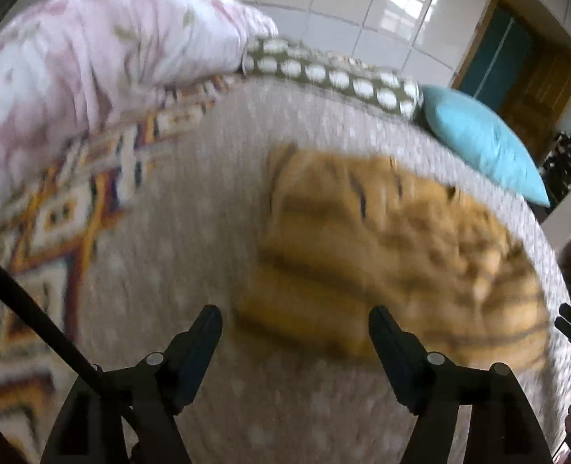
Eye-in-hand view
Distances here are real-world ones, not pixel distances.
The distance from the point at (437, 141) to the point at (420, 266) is 18.7 inches.
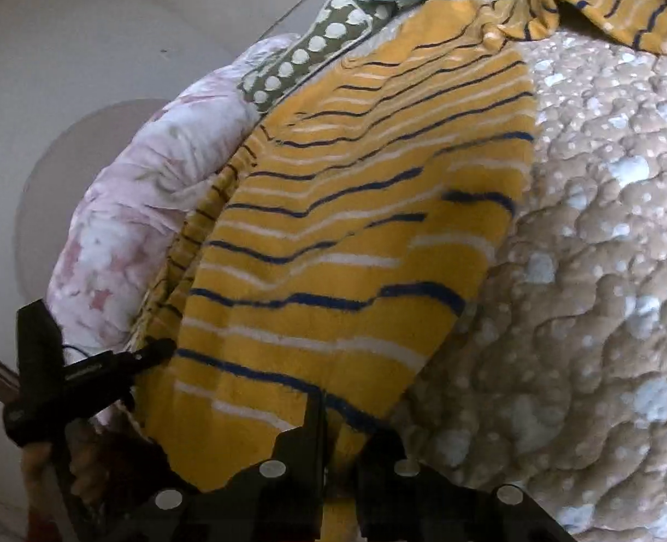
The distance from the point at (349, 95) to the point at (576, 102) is 8.7 inches.
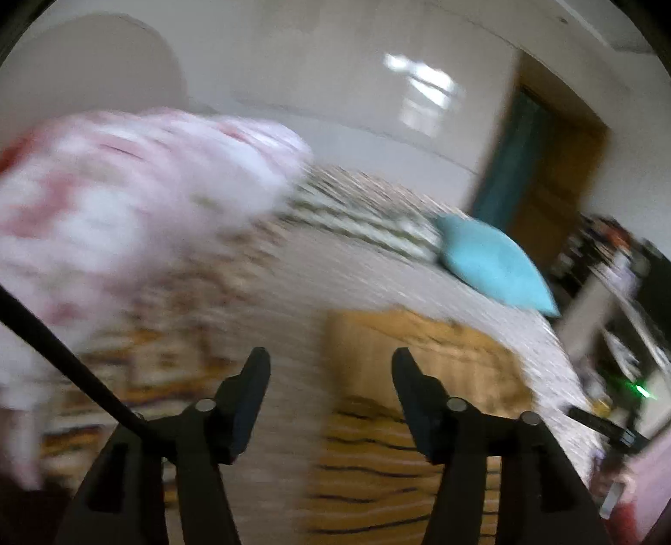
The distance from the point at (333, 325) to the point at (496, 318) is 18.3 inches.
